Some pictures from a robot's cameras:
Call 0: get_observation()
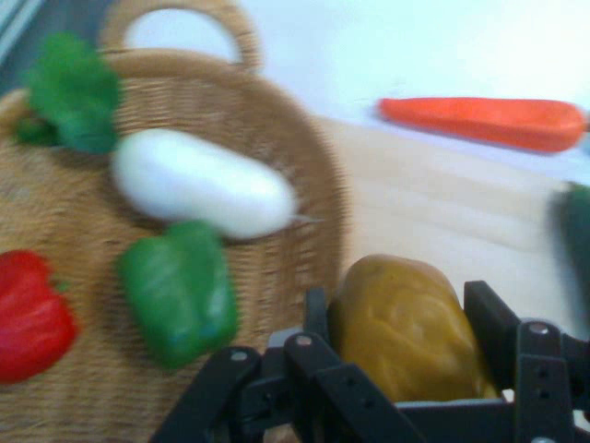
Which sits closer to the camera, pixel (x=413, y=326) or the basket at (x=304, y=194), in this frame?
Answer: Pretty sure it's pixel (x=413, y=326).
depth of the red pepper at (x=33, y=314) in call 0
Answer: That's 322 millimetres.
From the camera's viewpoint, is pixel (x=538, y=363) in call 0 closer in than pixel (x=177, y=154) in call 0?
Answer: yes
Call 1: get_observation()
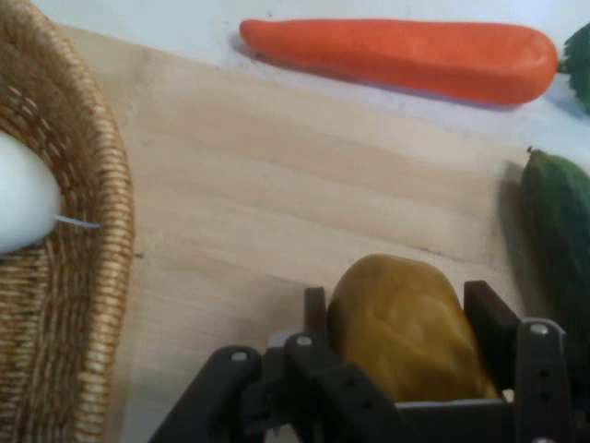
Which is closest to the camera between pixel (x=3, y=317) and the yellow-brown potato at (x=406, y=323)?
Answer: The yellow-brown potato at (x=406, y=323), by the look of it.
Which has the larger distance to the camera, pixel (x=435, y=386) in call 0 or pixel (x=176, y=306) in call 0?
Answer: Farther: pixel (x=176, y=306) in call 0
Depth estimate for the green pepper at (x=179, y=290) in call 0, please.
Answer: 333 millimetres.
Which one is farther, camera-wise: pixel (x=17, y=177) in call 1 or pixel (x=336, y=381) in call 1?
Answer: The more distant is pixel (x=17, y=177) in call 1.
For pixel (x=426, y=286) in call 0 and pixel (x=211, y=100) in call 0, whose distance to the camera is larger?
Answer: I think pixel (x=211, y=100) in call 0.
